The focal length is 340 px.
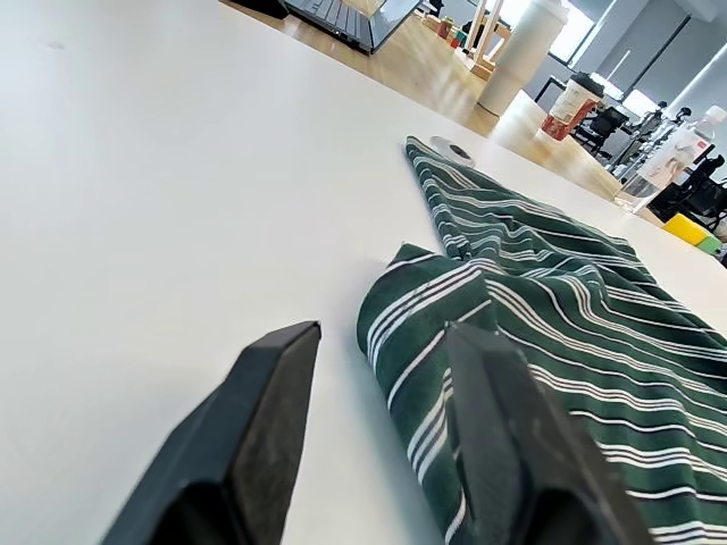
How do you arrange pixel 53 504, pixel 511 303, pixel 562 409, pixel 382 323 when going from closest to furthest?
pixel 562 409 < pixel 53 504 < pixel 382 323 < pixel 511 303

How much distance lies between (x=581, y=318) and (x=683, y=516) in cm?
12.0

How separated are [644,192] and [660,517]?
711 mm

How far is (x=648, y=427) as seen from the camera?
195 millimetres

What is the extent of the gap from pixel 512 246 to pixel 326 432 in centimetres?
22.1

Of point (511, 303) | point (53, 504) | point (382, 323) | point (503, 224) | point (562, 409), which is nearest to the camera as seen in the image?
point (562, 409)

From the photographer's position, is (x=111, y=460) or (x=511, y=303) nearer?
(x=111, y=460)

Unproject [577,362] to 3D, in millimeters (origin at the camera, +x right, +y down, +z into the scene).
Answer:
(126, 41, 211)

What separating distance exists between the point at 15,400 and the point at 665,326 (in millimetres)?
425

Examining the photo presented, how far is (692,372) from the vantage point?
0.286m

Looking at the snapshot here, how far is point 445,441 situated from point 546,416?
0.068 m

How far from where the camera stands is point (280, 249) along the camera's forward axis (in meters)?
0.184

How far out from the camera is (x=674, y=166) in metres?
0.631

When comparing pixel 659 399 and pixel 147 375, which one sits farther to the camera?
pixel 659 399

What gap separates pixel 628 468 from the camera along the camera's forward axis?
0.174 metres

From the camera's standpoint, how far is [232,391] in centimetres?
6.5

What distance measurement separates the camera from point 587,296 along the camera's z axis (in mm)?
248

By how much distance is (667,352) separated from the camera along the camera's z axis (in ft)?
0.938

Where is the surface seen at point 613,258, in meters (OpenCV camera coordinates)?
(0.249, -0.038, 0.353)

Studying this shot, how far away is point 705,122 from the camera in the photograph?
0.590 m

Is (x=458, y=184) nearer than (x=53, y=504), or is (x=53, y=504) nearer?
(x=53, y=504)

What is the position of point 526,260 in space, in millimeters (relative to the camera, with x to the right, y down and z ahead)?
(122, -27, 271)

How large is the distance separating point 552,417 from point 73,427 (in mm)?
132
